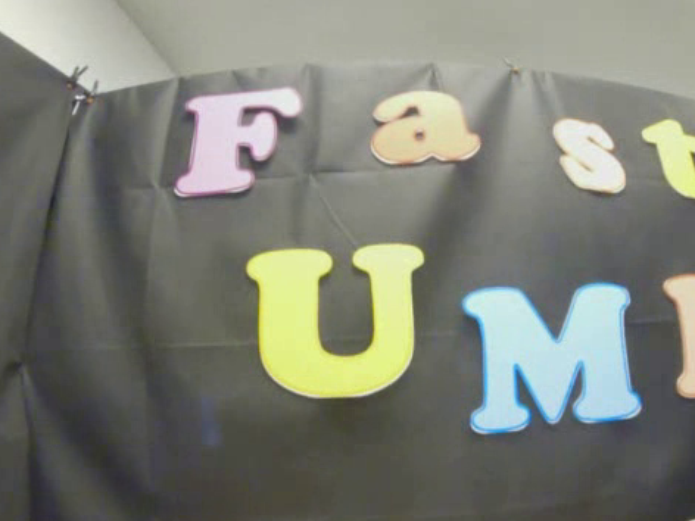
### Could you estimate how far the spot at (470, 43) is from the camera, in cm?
Roughly 271.5 cm from the viewpoint.

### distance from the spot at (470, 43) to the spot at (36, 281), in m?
Looks like 2.860 m.

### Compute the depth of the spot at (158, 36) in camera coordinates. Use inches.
120.1 in or so.

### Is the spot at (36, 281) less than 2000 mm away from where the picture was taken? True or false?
true

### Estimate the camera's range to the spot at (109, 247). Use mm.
Roughly 1067 mm.

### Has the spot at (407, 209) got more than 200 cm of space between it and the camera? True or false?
false

